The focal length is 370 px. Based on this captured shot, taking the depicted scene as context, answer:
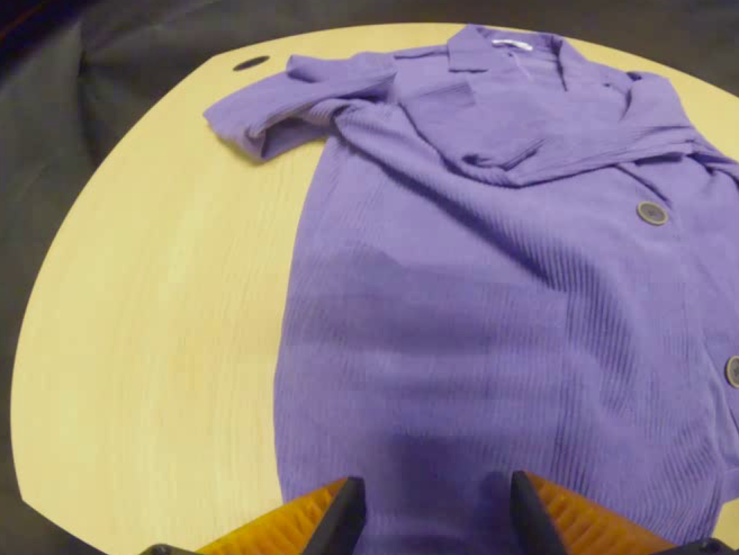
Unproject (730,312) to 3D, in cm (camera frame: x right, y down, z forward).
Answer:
(22.7, 1.2, 14.2)

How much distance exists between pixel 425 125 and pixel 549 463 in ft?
0.872

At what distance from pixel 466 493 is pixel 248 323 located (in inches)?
5.98

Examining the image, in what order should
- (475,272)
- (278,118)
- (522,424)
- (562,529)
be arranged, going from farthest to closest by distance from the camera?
(278,118) → (475,272) → (522,424) → (562,529)

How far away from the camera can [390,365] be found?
0.551 feet

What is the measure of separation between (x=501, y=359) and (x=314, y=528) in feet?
0.391

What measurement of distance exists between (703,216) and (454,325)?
228mm

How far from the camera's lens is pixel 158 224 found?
26.2cm

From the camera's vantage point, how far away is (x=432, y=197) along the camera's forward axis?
8.65 inches

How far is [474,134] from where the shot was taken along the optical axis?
0.798 ft

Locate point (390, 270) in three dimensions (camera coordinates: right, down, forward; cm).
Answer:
(1.1, -0.4, 19.5)

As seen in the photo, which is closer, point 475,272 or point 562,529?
point 562,529

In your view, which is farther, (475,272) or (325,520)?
(475,272)

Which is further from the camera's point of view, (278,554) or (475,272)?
(475,272)

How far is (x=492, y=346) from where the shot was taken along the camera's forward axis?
6.41 inches

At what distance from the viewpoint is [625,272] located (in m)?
0.166

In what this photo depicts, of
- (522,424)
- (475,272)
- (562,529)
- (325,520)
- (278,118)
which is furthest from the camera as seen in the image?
(278,118)

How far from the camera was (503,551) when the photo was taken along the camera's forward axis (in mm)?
108

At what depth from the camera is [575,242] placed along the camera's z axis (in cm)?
17.7

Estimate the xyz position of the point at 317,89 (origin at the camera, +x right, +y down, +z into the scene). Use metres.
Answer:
(-0.053, -0.187, 0.272)

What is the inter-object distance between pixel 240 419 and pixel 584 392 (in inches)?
6.90

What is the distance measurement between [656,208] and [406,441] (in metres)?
0.238

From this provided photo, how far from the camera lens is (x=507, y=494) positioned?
0.124 meters
